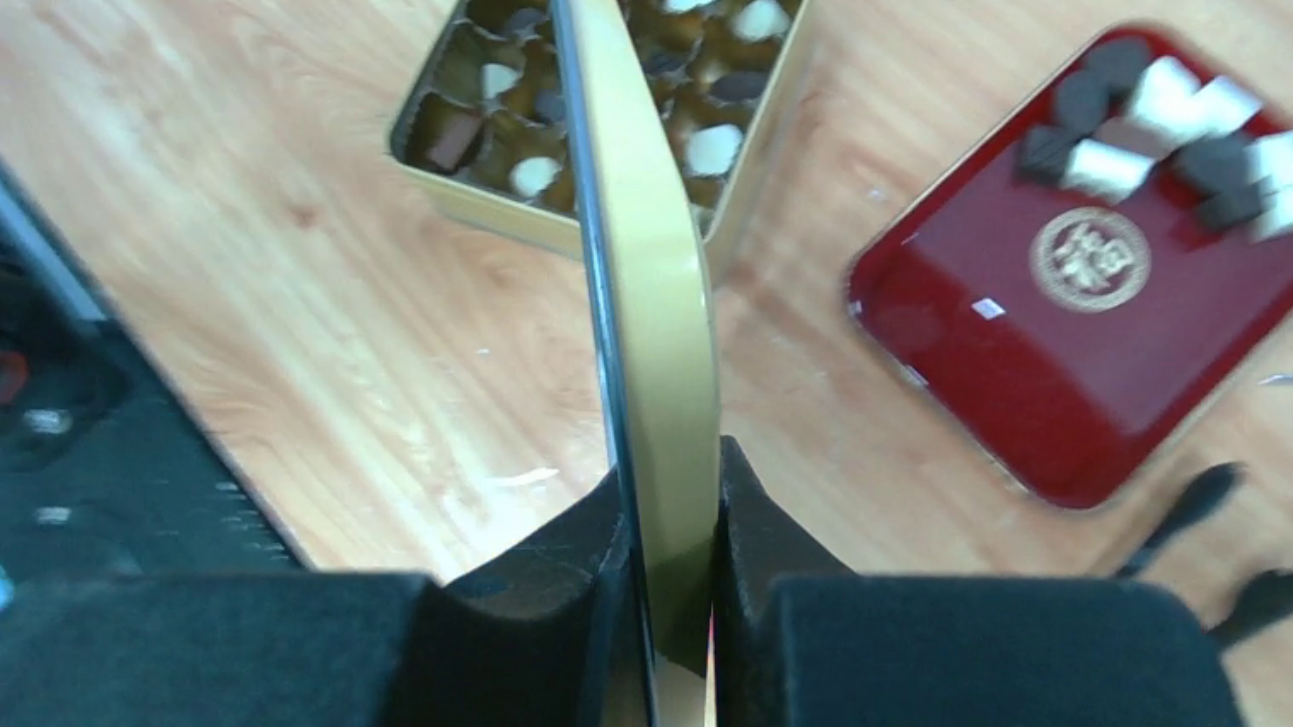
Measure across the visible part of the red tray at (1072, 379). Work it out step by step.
Physical span: about 16.9 cm
Edge pixels: (988, 136), (1229, 373)
Span in the image = sqrt((1229 - 988)^2 + (373 - 136)^2) = 338 px
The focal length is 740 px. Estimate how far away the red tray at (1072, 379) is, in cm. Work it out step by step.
Distance from the camera = focal length * physical span / span in the image = 740 * 16.9 / 338 = 37.0 cm
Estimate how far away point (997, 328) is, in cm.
37.6
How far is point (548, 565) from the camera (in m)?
0.081
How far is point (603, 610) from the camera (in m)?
0.067
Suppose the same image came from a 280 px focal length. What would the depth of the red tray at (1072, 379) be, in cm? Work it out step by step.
Distance from the camera = focal length * physical span / span in the image = 280 * 16.9 / 338 = 14.0 cm
